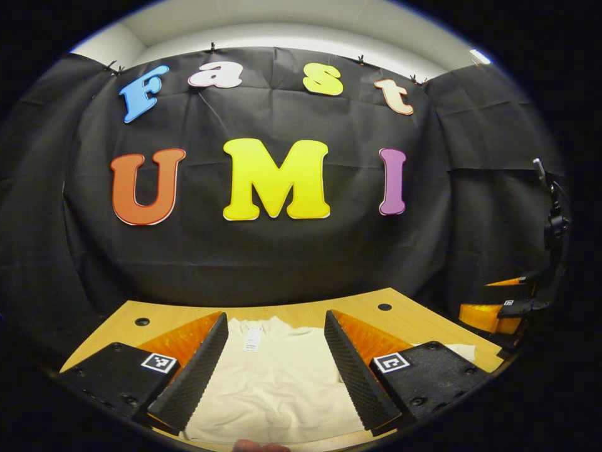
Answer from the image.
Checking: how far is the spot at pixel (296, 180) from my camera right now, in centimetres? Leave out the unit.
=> 62.7
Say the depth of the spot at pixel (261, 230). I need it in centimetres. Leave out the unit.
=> 62.1
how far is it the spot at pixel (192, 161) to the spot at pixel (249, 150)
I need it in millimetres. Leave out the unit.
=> 194
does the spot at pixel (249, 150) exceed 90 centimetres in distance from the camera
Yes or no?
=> no
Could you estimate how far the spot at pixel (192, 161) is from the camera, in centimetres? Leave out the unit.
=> 55.5
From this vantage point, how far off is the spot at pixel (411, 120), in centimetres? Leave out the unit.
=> 71.9
